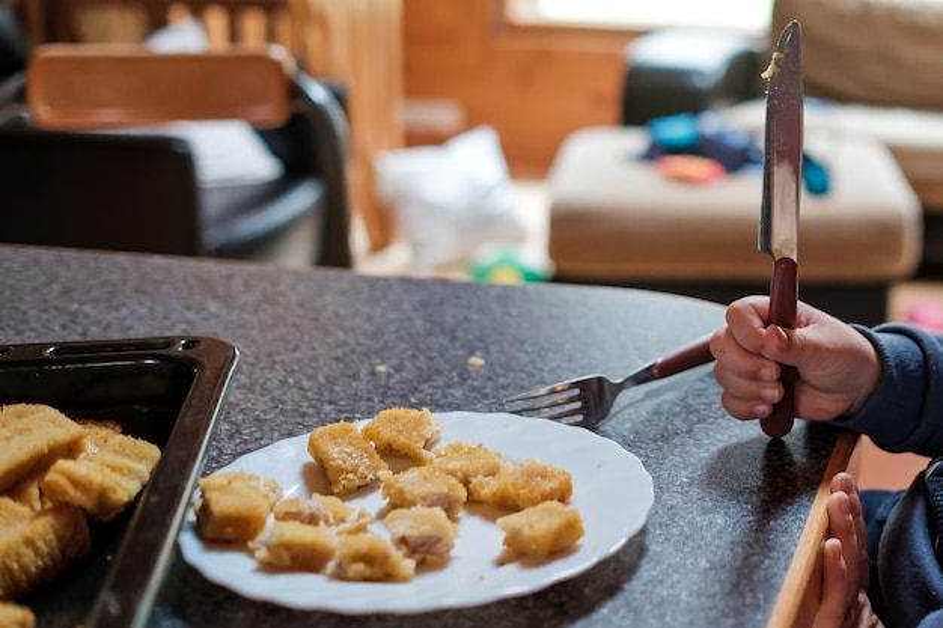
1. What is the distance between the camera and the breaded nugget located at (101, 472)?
approx. 35.8 inches
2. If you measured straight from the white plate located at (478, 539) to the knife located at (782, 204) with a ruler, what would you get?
approx. 9.8 inches
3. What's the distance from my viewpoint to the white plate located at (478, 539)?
approx. 36.6 inches
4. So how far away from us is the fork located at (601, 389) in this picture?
approx. 43.2 inches
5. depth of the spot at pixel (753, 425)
approx. 43.0 inches
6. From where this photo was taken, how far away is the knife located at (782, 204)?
approx. 39.6 inches
